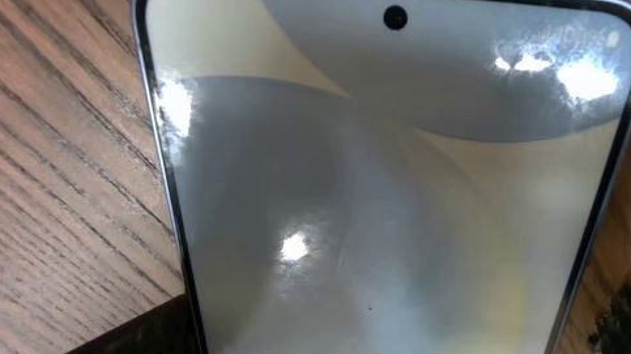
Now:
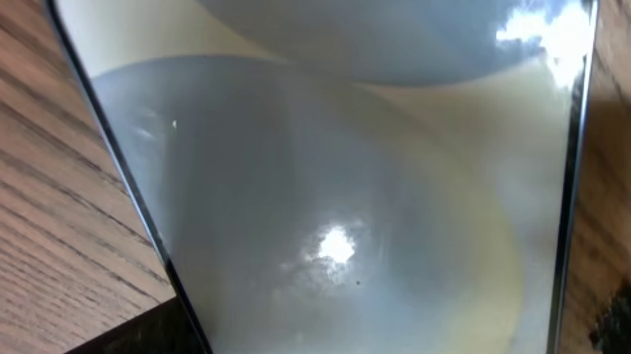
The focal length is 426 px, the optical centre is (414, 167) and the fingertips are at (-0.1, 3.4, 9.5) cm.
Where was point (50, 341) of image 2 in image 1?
[49, 325]
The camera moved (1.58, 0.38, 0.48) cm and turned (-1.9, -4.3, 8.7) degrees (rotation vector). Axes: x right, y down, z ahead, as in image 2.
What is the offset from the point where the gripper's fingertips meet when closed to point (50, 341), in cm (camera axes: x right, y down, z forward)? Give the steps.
Match in image 1: (49, 325)
Lens distortion: small
Without the rotation = (49, 325) rotated by (1.9, 4.3, -8.7) degrees = (130, 348)
Disparity in x = 130 - 50 = 80 px
Pixels from centre = 130 - 414 = -284 px
Depth = (focal length × move right - pixels from centre × move ahead) / disparity = (426 × 1.58 - (-284) × 0.48) / 80 = (673.08 - (-136.32)) / 80 = 809.4 / 80 = 10.1 cm
Right of the camera = (x - centre x) × depth / focal length = (50 - 414) × 10.1 / 426 = -8.6 cm
Down from the camera = (y - centre y) × depth / focal length = (341 - 167) × 10.1 / 426 = 4.1 cm
Offset = (right, down, depth) - fingertips = (-8.6, 4.1, 10.1) - (-0.1, 3.4, 9.5) = (-8.5, 0.7, 0.6) cm
Would closing now pinch that exact spot? no
